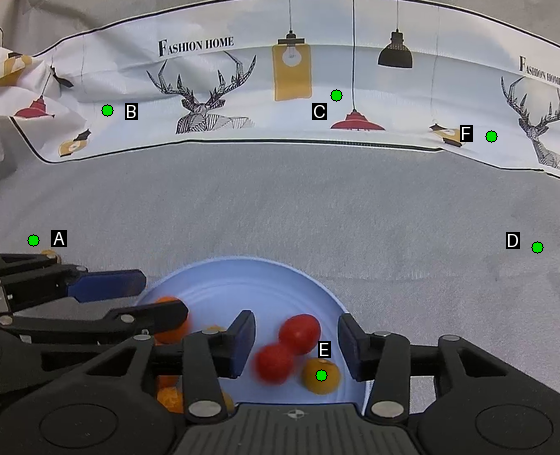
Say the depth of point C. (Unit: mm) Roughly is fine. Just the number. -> 474
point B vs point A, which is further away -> point B
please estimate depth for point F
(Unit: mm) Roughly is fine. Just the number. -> 421
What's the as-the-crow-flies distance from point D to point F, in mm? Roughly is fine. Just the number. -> 236
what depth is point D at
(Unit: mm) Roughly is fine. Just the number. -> 276
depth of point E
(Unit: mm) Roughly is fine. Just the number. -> 197
